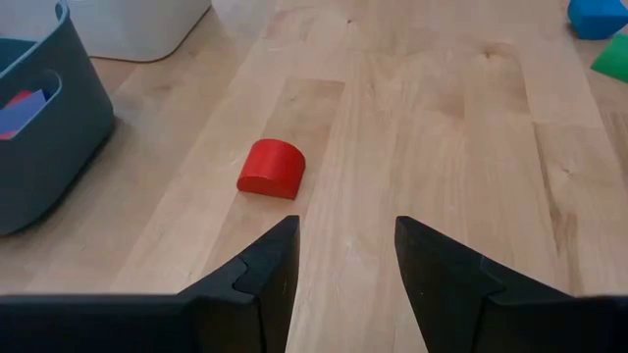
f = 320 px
1. Which side of the green bar is its far side from the gripper, right or left, as the camera sees it?
right
2. In the camera image, which way should you not move to go from the small red block seen at (273,168) toward the green bar, left or right?
left
